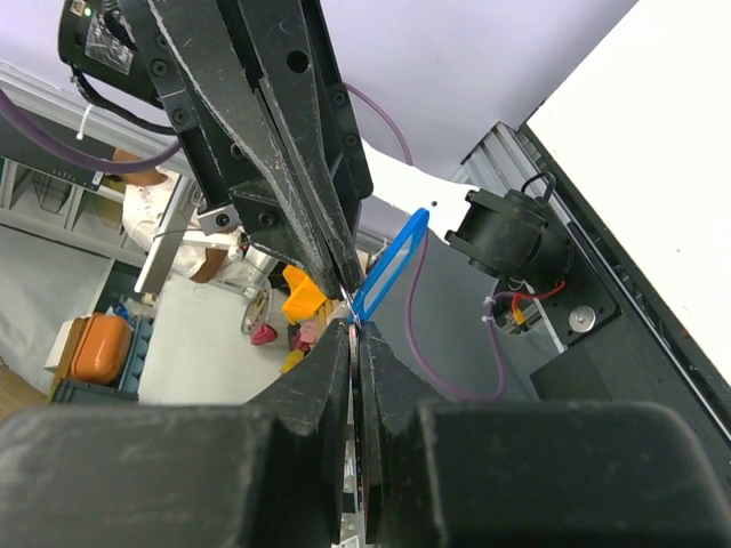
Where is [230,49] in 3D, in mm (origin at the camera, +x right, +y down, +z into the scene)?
(-46, -77, 154)

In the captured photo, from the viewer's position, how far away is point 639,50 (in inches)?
21.07

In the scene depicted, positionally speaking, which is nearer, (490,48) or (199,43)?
(199,43)

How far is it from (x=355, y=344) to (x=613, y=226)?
0.459 meters

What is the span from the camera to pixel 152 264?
2.793ft

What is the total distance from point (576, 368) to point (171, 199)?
754mm

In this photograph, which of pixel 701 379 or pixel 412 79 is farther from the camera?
pixel 412 79

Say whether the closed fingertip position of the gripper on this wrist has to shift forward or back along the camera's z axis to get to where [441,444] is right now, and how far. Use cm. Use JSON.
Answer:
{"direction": "back", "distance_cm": 11.5}

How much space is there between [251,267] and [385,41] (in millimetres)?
951

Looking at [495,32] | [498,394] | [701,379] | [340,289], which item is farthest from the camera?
[495,32]

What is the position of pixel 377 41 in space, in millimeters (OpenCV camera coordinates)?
(20, -321, 621)

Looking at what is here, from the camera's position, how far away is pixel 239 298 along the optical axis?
2.982m

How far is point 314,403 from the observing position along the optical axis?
7.9cm

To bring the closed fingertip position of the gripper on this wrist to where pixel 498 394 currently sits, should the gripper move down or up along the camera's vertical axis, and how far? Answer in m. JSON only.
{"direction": "down", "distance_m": 0.129}

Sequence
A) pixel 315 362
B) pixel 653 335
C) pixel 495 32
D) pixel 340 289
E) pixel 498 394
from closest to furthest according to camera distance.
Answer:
pixel 315 362 → pixel 340 289 → pixel 653 335 → pixel 498 394 → pixel 495 32

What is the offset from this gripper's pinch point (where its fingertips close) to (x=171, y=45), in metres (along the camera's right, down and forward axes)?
(-0.062, -0.096, 0.002)

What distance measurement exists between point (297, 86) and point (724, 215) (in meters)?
0.424

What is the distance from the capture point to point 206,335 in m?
2.659

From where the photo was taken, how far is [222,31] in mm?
153

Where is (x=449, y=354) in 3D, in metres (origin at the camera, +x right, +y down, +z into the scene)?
(0.123, 0.117, 0.643)

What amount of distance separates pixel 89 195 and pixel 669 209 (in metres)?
2.958

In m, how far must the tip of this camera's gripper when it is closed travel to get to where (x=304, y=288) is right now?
0.850

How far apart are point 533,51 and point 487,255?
39.0 cm

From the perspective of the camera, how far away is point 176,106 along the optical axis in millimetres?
173

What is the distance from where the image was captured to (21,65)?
570 millimetres

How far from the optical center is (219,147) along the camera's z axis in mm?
177

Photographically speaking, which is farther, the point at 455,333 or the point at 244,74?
the point at 455,333
